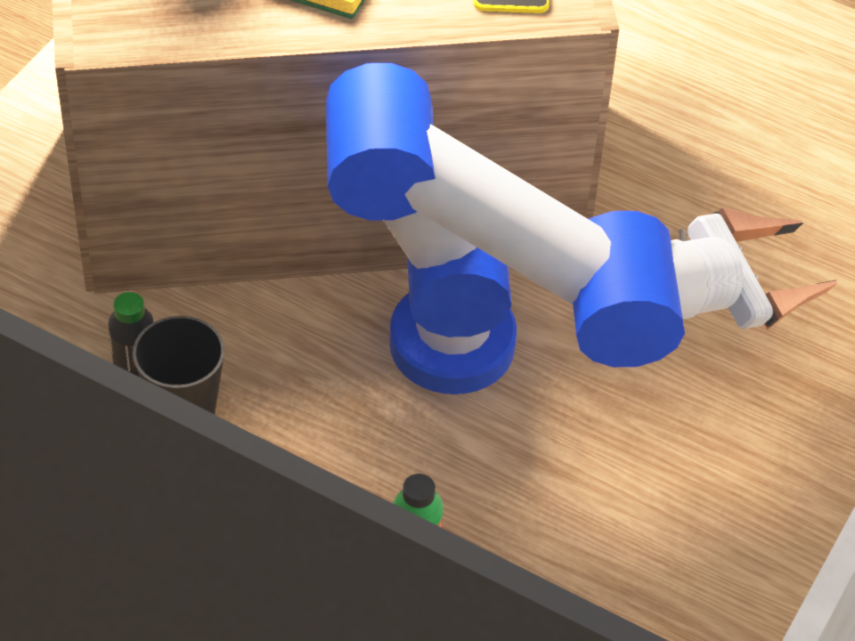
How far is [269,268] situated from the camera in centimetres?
227.8

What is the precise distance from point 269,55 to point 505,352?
15.61 inches

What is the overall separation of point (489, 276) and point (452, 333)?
0.090m

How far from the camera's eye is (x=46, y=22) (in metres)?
3.420

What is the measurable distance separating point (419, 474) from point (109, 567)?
32.6cm

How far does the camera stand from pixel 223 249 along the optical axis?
2.245 meters

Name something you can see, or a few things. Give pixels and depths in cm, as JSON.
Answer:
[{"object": "bottle", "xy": [127, 328], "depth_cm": 214.6}]

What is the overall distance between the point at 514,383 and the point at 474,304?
0.467 ft

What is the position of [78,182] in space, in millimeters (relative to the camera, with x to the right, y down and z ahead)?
(-345, -136, 2143)

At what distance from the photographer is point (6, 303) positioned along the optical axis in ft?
7.415

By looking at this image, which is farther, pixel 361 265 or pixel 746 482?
pixel 361 265

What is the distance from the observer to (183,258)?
224.7cm

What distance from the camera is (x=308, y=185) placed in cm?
218.5

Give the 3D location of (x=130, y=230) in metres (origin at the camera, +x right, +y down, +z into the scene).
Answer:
(-0.302, -0.092, 2.202)

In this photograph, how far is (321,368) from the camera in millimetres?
2221

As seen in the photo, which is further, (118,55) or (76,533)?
(118,55)

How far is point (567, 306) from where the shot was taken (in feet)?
7.489

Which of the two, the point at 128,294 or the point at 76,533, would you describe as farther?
the point at 128,294
